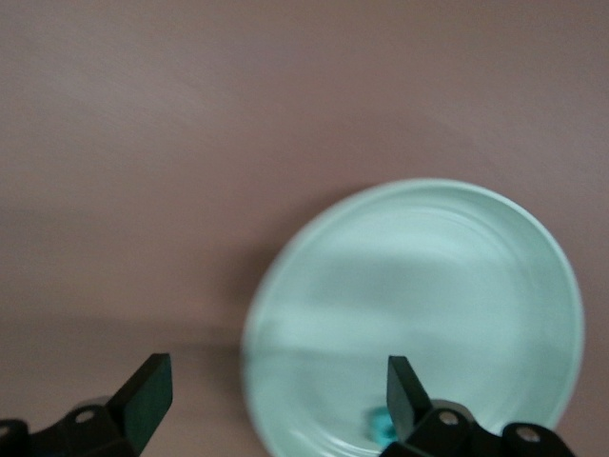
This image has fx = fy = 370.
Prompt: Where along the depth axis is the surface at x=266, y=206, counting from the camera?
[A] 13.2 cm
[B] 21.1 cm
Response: B

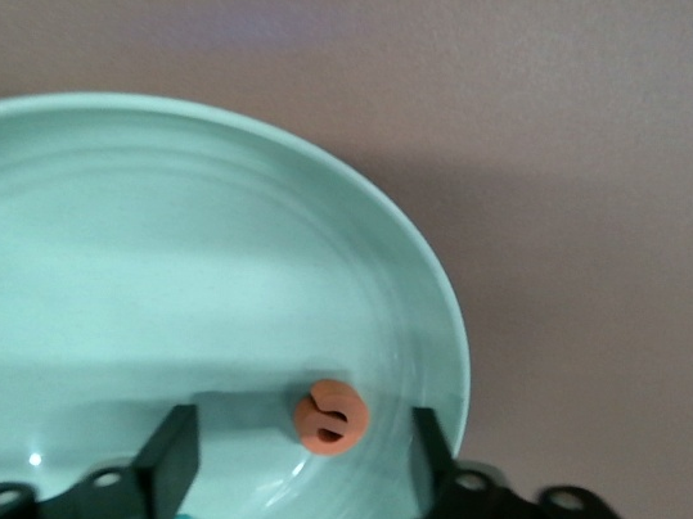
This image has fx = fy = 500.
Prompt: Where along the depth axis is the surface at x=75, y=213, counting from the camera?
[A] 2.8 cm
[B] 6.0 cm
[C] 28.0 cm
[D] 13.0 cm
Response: D

